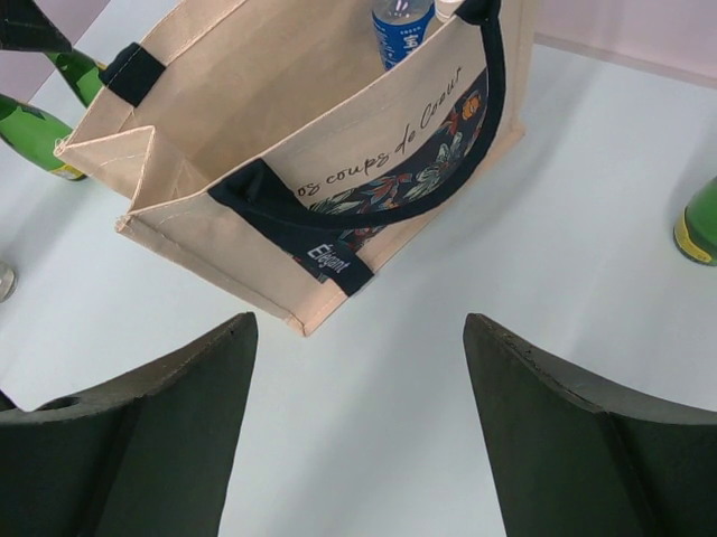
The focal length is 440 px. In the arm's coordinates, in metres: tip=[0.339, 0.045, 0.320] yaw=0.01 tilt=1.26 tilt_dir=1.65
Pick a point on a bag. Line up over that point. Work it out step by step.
Bag: pixel (258, 101)
Going straight down, the gripper lands at: (428, 397)
Gap right in the picture ≈ -0.130 m
Gap up in the picture ≈ 0.253 m
Picture right, in the arm's axes = (cos(yaw), sin(yaw)) = (cos(0.01), sin(0.01)) = (1.000, 0.010)
Picture up, in the arm's axes = (-sin(yaw), cos(yaw)) = (-0.010, 1.000)
Move = gap right * picture right + gap up * picture up = -0.130 * (1.000, 0.010) + 0.253 * (-0.010, 1.000) = (-0.133, 0.252) m
New position = tip + move = (0.339, 0.045) + (-0.133, 0.252) = (0.206, 0.297) m
Length of the move = sqrt((-0.133)^2 + 0.252^2) = 0.285 m
Lined up to begin with (within 0.02 m)? 0.285 >= 0.02, so no
